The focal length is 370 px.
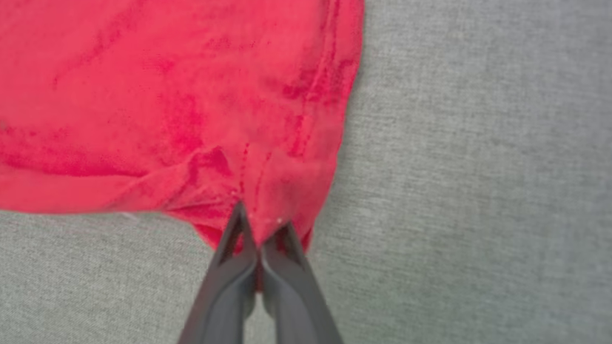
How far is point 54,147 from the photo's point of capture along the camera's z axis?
0.519ft

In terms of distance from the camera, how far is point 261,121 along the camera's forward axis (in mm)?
146

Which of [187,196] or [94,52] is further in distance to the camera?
[94,52]

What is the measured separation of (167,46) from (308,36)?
0.218 feet

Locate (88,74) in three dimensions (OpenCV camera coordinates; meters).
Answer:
(-0.107, -0.049, 0.167)

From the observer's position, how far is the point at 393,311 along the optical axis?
139mm

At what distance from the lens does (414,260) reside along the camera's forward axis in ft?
0.462

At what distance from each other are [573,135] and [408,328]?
93 mm

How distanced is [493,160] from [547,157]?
18mm

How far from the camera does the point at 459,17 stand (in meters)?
0.158

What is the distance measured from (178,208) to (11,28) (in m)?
0.150

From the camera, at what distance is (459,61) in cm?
15.4

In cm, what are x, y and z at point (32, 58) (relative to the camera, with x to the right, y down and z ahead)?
(-14.5, -6.1, 17.3)

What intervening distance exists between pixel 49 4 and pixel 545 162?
24.4 cm

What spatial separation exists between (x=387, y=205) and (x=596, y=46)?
100mm

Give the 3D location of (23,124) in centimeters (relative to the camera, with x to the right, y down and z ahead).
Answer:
(-13.8, -2.4, 15.9)

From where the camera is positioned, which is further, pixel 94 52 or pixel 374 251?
pixel 94 52

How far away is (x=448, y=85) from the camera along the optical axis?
152mm

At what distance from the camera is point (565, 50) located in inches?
5.97

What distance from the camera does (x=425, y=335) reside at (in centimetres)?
13.7
